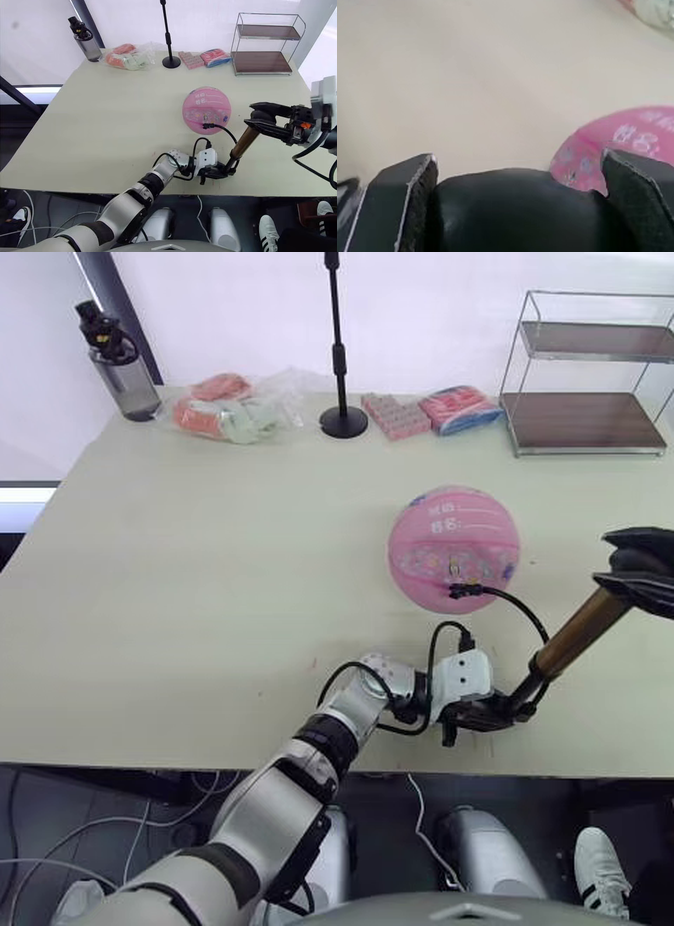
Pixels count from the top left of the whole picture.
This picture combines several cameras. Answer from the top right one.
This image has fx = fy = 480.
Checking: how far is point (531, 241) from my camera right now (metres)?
0.075m

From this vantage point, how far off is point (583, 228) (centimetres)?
8.0cm

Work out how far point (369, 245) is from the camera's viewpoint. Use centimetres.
6.4cm

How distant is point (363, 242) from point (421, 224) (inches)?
0.6in

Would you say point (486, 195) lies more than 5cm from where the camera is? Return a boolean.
true

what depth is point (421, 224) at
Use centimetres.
7.9cm

